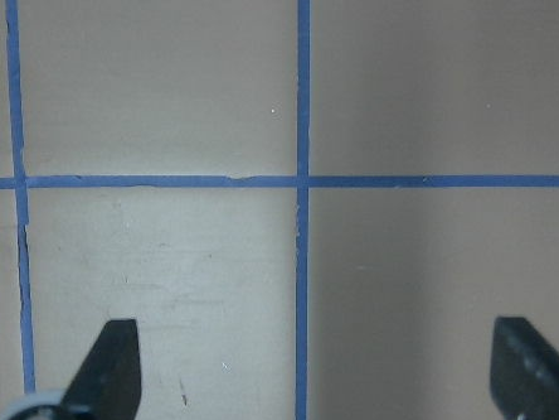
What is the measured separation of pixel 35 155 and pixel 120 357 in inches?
15.95

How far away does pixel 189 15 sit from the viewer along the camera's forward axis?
46.8 cm

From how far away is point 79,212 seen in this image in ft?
1.623

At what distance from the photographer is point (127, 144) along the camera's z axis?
0.485 meters

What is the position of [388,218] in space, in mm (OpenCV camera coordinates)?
(90, 7, 491)

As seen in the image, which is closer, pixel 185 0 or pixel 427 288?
pixel 185 0

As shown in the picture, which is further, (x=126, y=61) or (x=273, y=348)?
(x=273, y=348)

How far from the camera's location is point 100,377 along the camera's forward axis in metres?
0.117

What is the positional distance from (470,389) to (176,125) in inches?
13.16

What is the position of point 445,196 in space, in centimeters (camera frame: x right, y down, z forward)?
(13.6, -1.2, 48.7)

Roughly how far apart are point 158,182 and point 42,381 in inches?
8.08

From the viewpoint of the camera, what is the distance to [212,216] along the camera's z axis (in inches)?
19.41

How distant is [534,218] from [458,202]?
0.209 feet

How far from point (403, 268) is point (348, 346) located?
0.269 feet

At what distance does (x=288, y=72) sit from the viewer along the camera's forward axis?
474 millimetres

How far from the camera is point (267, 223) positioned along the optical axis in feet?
1.618

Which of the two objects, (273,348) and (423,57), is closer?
(423,57)

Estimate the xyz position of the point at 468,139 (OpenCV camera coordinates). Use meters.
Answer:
(0.154, -0.057, 0.479)

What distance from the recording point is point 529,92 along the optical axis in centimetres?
47.2

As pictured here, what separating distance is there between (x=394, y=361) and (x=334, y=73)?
0.248m

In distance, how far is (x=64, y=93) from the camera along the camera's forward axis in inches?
18.87
